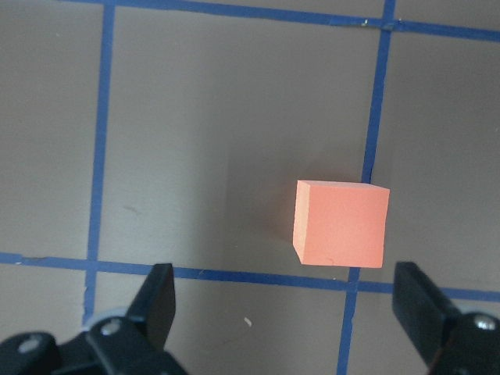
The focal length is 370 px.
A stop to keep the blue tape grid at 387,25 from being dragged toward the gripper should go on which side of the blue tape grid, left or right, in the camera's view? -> Left
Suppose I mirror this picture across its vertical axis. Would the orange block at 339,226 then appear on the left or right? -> Left
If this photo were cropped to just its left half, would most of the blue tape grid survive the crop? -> No
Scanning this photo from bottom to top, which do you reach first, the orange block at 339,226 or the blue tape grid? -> The orange block
